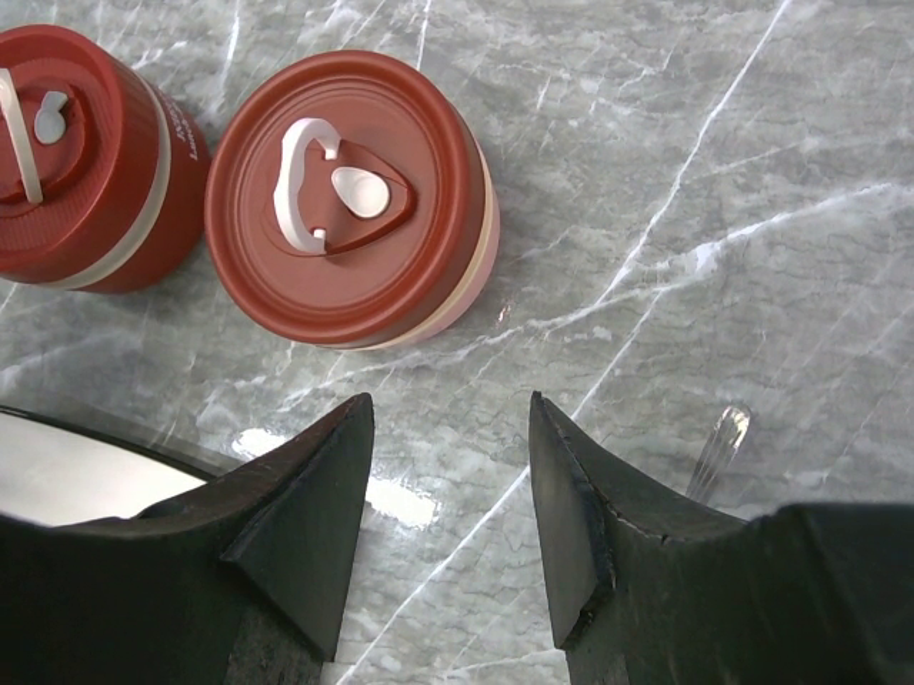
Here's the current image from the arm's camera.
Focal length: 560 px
- Distance from the jaw tips to the red lid at [389, 270] along the approach axis? Tell me briefly.
- The red lid at [389, 270]: 2.9 in.
- Is the gripper currently to the right of the container at [103, 160], so that it must move left? Answer yes or no.
- Yes
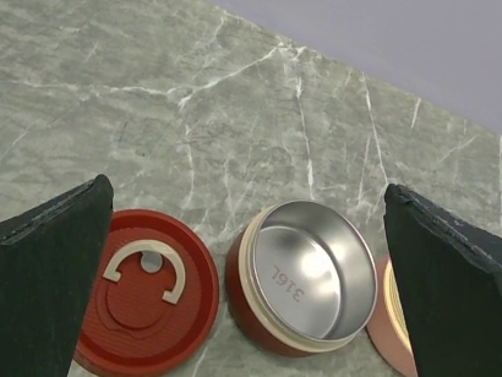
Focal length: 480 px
- Distance from the jaw tips to the red lid along the approach axis? Tell me briefly.
- The red lid: 1.3 in.
- Is the gripper currently to the right of the red lid, so that it must move left? Answer yes or no.
- Yes
